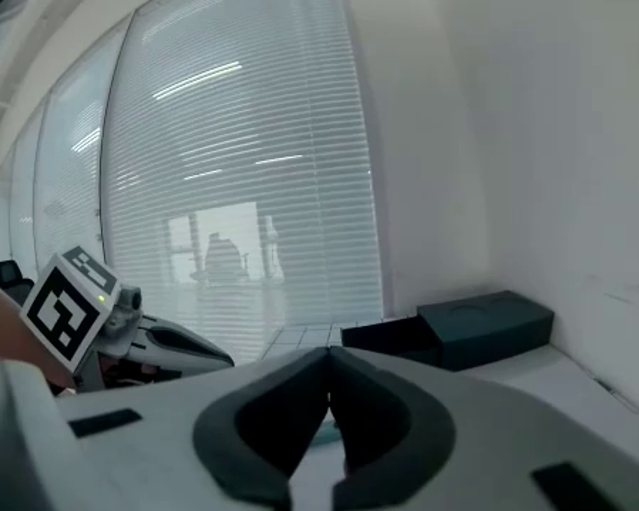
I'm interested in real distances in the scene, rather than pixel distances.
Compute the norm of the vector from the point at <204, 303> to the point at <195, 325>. About 9.8 centimeters, straight-line.
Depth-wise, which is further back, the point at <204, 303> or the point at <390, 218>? It's the point at <204, 303>.
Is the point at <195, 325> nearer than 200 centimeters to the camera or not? Yep.
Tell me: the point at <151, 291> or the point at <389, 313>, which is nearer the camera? The point at <389, 313>, by the look of it.
